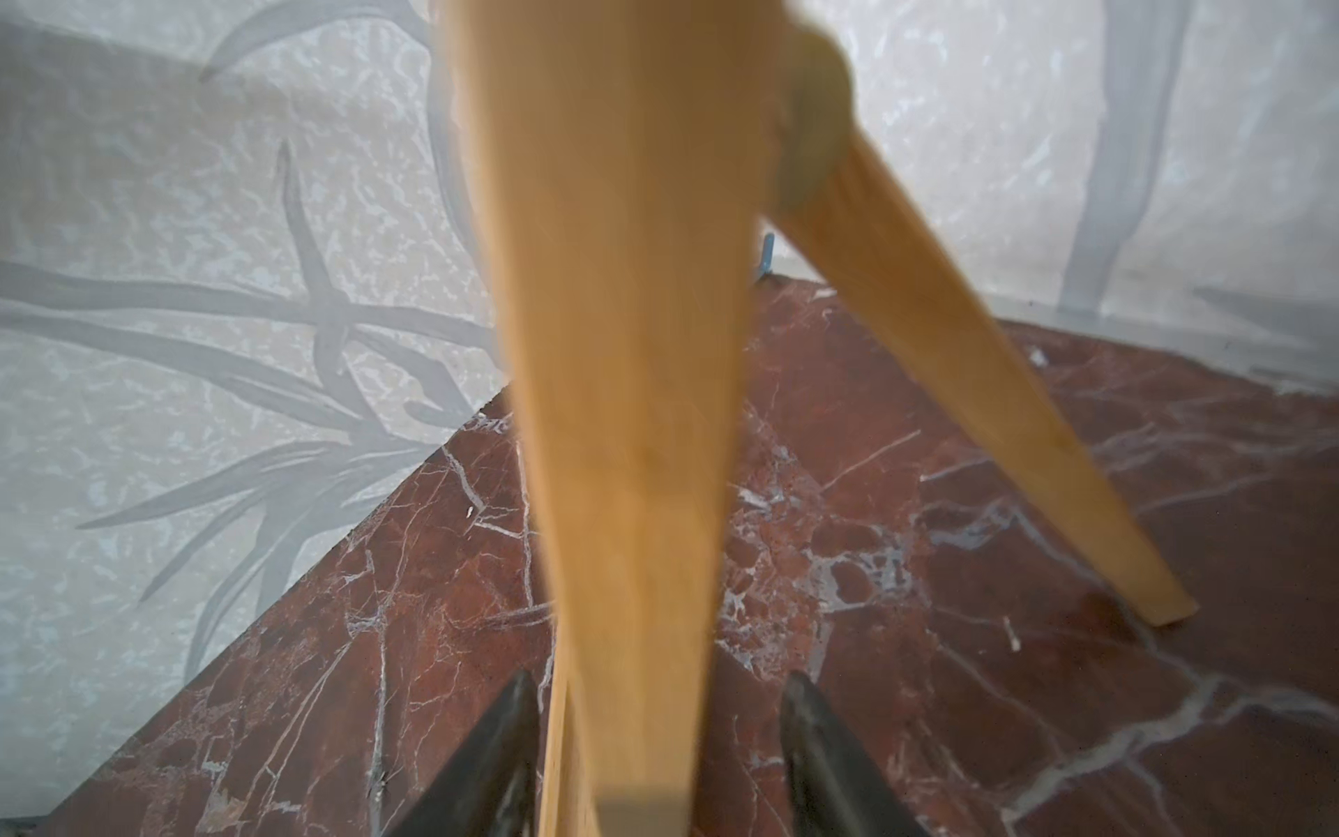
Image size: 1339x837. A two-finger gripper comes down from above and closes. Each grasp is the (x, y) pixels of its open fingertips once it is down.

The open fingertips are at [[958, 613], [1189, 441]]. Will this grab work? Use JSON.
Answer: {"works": false, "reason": "misses"}

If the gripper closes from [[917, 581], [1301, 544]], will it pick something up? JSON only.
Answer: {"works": false, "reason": "misses"}

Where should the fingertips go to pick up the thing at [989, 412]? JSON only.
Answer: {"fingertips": [[830, 500], [1234, 400]]}

